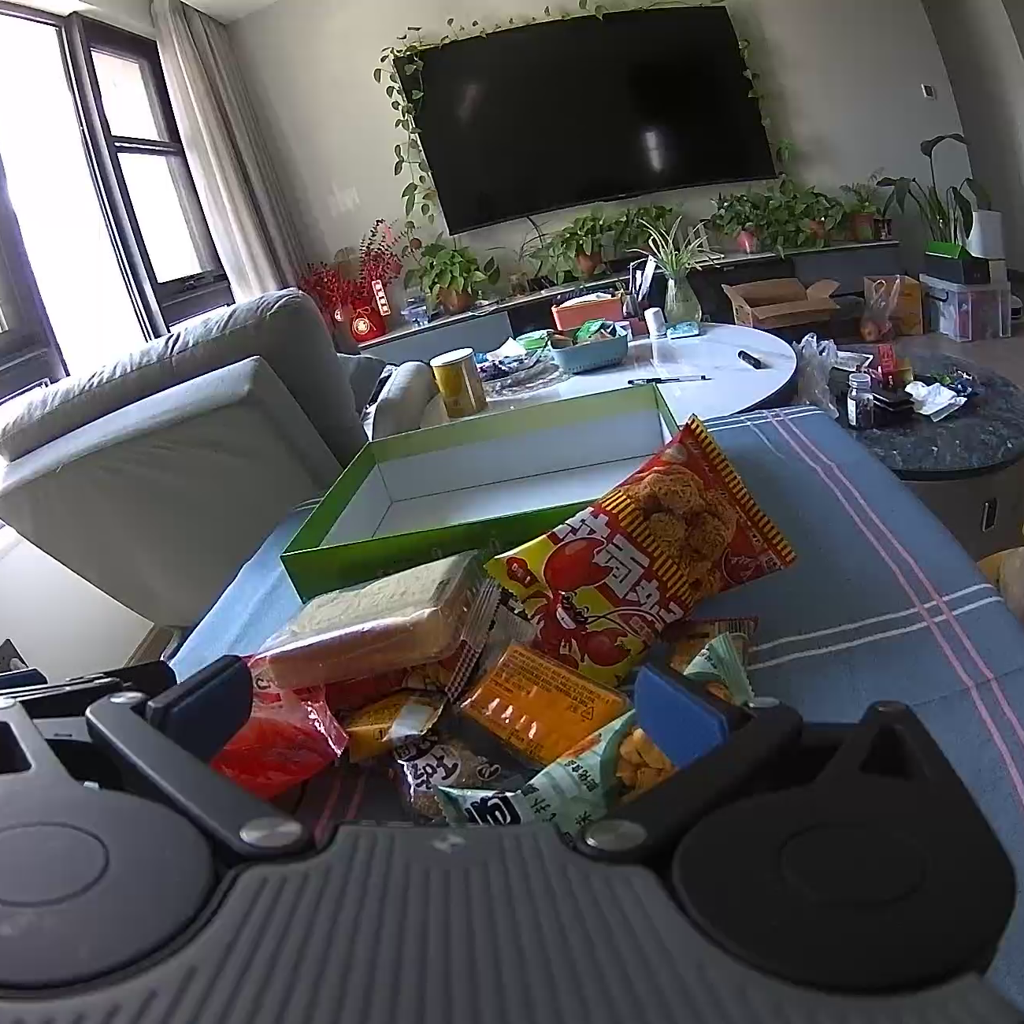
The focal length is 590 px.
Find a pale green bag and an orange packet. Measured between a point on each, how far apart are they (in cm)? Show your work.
Pale green bag: at (588, 780), depth: about 17.7 cm
Orange packet: at (541, 702), depth: about 24.8 cm
Offset across the image: about 0.8 cm
Depth offset = 24.8 - 17.7 = 7.1 cm
Straight-line distance = sqrt(offset across the image^2 + depth offset^2) = sqrt(0.8^2 + 7.1^2) = 7.1 cm
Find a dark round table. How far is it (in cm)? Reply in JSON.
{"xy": [943, 426], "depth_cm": 69.5}
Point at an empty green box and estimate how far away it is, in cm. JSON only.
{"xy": [478, 481], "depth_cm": 55.3}
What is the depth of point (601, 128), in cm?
207.5
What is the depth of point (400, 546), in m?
0.362
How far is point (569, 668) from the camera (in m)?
0.281
